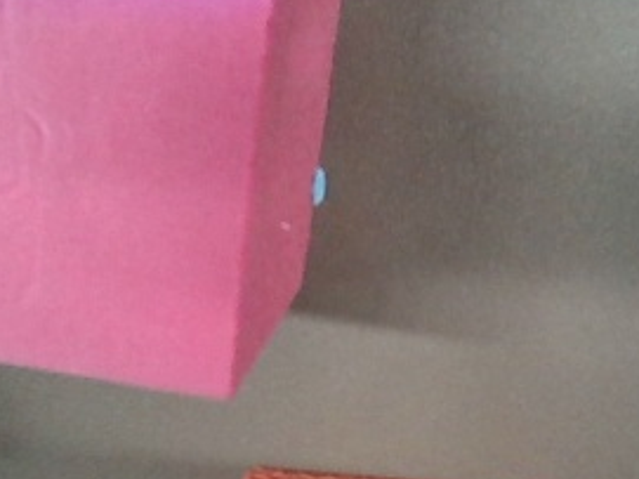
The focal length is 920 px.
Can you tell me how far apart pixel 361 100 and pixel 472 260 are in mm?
34

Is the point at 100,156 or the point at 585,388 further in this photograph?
the point at 585,388

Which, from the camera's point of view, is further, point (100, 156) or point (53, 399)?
point (53, 399)

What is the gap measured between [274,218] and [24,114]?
0.109 ft

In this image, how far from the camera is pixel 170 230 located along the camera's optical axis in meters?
0.107

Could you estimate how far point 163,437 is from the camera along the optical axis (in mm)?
177

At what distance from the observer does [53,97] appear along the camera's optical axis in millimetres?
106

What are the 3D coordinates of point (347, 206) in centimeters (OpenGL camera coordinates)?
(0.5, 0.5, -16.3)

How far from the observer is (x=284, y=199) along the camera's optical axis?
0.127 metres

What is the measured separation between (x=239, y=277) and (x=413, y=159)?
6.1cm

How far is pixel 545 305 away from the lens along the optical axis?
161 mm

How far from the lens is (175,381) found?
0.110 meters

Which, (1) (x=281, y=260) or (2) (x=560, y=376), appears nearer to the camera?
(1) (x=281, y=260)

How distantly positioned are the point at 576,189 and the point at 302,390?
62 mm

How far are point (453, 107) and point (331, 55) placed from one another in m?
0.022

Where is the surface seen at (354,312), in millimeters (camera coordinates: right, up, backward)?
(7, -13, -167)

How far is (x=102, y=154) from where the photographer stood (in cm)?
10.6

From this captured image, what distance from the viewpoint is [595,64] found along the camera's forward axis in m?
0.152

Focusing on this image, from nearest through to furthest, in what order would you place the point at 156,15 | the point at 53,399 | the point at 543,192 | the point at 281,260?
the point at 156,15
the point at 281,260
the point at 543,192
the point at 53,399

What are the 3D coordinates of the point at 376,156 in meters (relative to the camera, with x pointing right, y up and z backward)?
(0.010, 0.014, -0.161)

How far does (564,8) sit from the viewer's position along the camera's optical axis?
15.2 cm

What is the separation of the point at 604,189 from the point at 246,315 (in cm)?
7.4

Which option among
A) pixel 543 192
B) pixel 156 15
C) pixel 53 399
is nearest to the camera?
pixel 156 15
